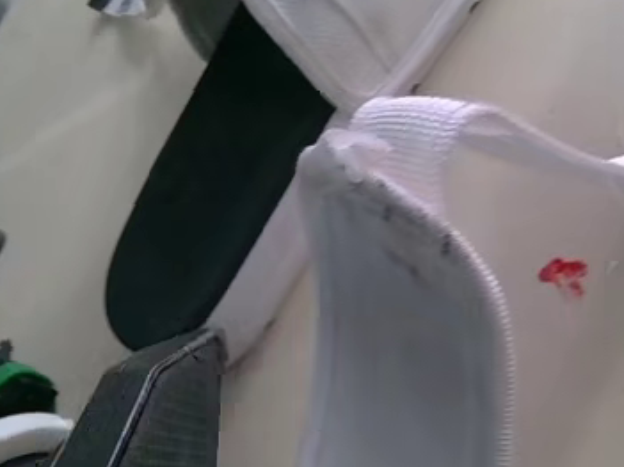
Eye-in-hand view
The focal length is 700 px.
Question: Let me know whether the spot at pixel column 82, row 441 is farther from the camera than 20 centimetres. Reply YES or NO.
Answer: NO

Question: What's the camera's distance to the spot at pixel column 367, row 20?
Answer: ~21.6 centimetres

Question: How long would a straight line from the spot at pixel column 600, row 123 to the spot at pixel column 214, row 293 be?
Answer: ~13.2 centimetres

